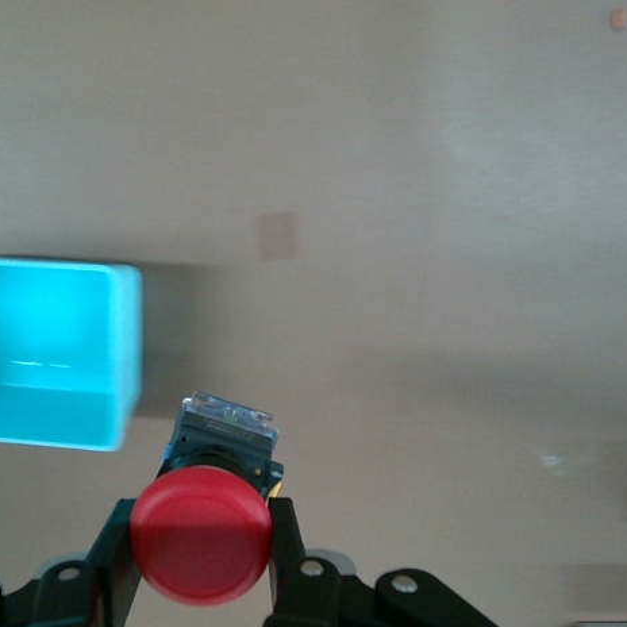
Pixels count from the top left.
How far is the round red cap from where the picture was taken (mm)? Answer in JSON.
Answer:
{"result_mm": 134}
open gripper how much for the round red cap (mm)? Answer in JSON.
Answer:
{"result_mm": 37}
